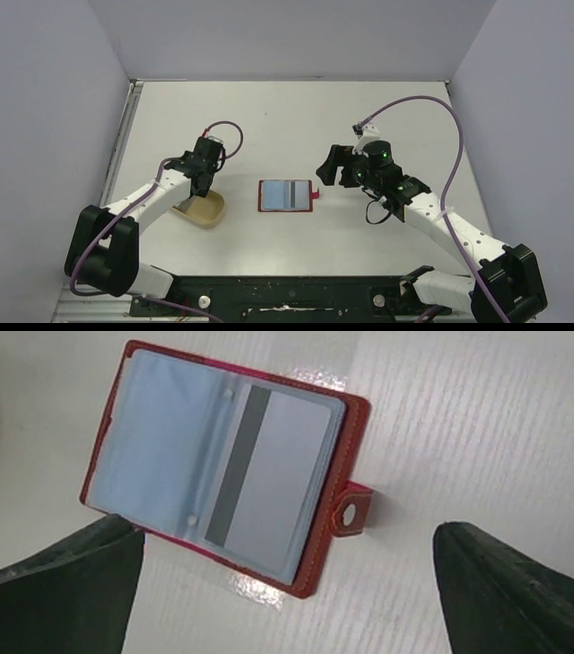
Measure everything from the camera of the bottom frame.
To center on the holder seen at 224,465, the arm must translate left.
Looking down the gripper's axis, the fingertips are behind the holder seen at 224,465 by 11.6 cm.
